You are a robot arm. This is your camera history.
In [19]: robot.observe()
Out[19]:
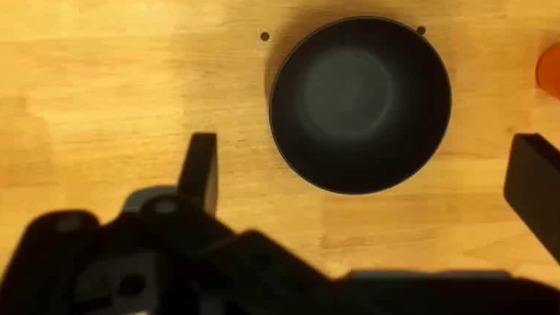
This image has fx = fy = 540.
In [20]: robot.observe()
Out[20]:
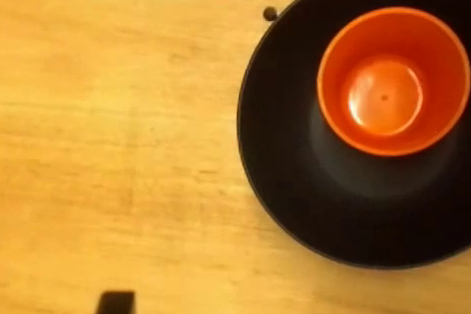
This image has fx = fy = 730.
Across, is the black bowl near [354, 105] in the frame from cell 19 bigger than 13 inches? No.
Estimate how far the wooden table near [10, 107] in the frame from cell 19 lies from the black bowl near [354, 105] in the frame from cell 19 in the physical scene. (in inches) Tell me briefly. Roughly 13.9 inches in a straight line.
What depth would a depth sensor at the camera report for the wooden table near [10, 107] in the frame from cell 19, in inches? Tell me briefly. Depth: 21.7 inches.
